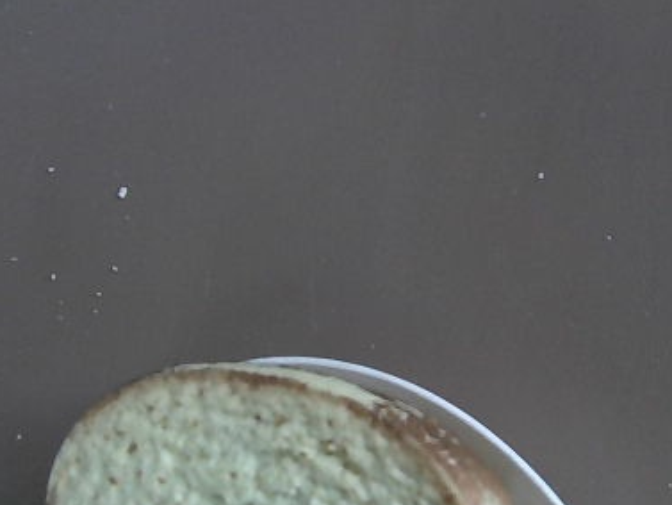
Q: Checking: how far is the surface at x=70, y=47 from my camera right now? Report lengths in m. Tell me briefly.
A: Maybe 0.344 m.
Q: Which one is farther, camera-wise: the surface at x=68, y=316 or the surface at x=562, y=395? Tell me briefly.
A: The surface at x=68, y=316, I'd say.
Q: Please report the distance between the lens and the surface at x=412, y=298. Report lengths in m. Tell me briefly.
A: The depth is 0.251 m.
